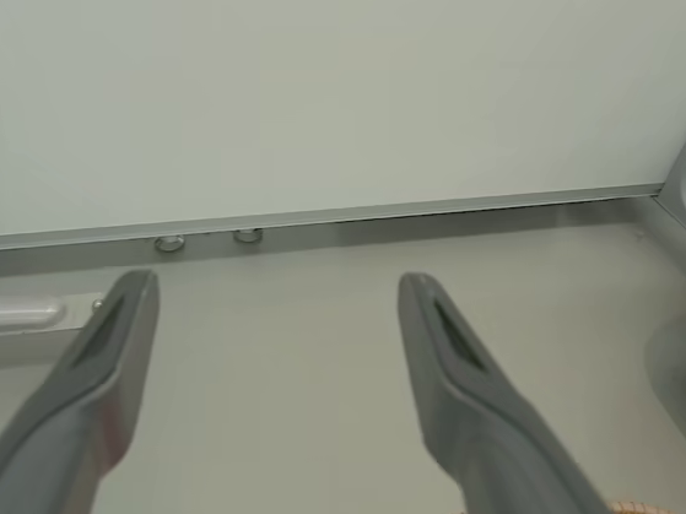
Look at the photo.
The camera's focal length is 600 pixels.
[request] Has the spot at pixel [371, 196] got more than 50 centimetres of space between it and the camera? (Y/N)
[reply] Y
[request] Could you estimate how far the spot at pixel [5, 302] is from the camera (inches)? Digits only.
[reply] 21.1
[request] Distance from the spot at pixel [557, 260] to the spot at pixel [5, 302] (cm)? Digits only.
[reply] 65.8
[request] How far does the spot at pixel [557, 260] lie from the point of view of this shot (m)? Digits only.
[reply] 0.813
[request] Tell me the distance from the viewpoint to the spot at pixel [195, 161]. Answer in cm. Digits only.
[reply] 62.4
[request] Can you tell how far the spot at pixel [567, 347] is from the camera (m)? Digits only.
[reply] 0.703
